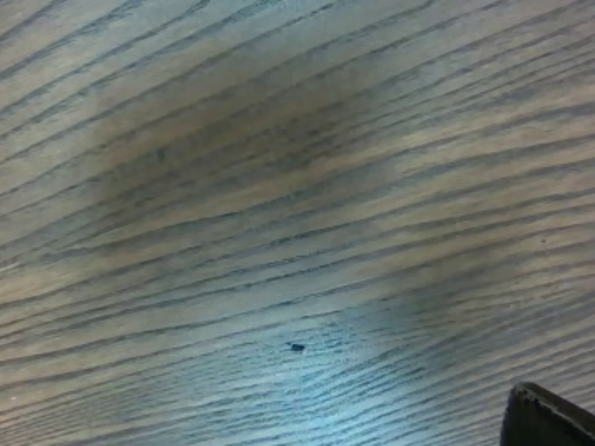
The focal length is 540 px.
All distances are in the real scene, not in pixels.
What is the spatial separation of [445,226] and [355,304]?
0.130 feet

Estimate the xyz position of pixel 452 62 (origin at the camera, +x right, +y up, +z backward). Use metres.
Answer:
(0.046, 0.048, -0.167)

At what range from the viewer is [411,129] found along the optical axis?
172 mm

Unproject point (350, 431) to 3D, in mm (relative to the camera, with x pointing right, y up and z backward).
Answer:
(19, -77, -205)

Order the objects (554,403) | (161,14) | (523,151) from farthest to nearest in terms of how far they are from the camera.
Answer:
(523,151)
(161,14)
(554,403)

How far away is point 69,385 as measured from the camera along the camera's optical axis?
0.192 m

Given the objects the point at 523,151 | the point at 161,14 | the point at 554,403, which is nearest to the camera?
the point at 554,403

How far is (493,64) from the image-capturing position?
16.8 cm

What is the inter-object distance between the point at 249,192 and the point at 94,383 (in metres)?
0.092

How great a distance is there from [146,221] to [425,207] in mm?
91

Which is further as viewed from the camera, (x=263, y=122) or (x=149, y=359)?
(x=149, y=359)

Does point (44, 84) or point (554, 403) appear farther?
point (44, 84)

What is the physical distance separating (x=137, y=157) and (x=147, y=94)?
0.067ft

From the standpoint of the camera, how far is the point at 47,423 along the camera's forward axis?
0.196 metres

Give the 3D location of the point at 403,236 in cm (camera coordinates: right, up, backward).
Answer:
(3.4, -0.4, -18.3)

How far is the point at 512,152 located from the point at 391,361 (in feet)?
0.266

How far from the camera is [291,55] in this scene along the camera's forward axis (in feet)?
0.534

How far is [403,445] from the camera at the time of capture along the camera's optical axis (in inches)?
8.19

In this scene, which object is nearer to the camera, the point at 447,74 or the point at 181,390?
the point at 447,74

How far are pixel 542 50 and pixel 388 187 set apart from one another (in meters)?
0.060

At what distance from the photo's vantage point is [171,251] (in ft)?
0.587

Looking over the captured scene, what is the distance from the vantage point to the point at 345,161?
0.174 m

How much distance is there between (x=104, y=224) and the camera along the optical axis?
17.5 cm
